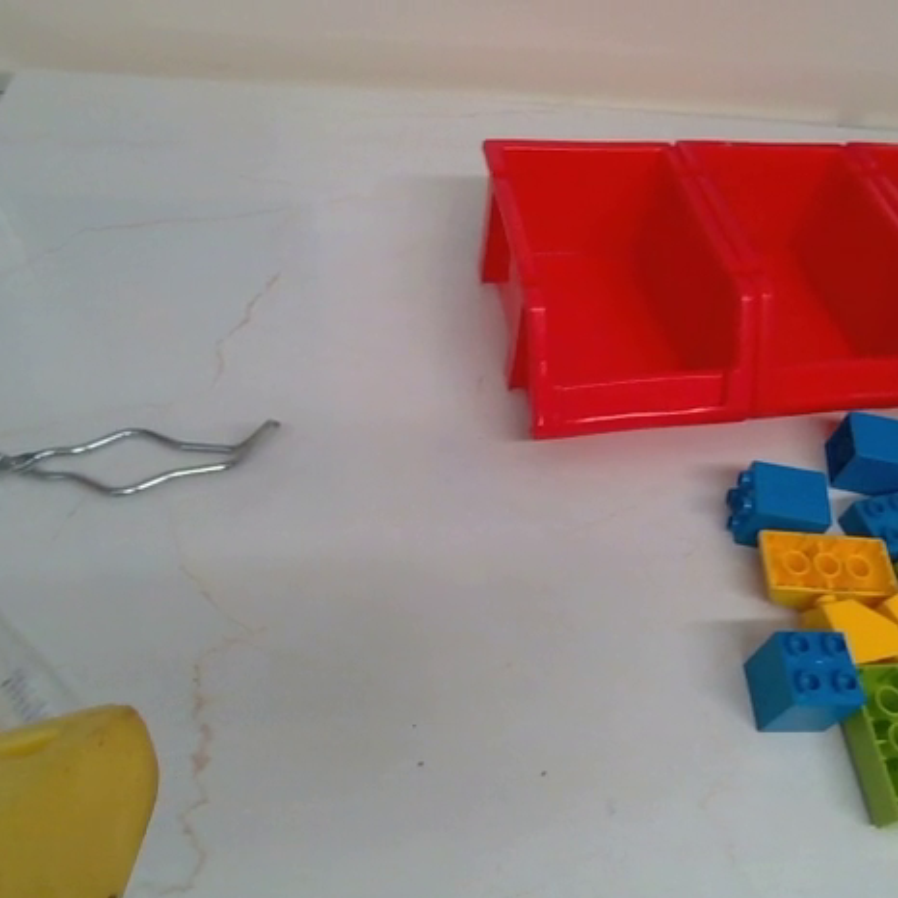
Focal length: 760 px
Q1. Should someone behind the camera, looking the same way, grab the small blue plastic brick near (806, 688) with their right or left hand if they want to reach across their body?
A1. left

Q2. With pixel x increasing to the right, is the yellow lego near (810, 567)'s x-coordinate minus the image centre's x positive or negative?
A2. positive

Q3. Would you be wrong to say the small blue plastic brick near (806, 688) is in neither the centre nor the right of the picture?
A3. yes

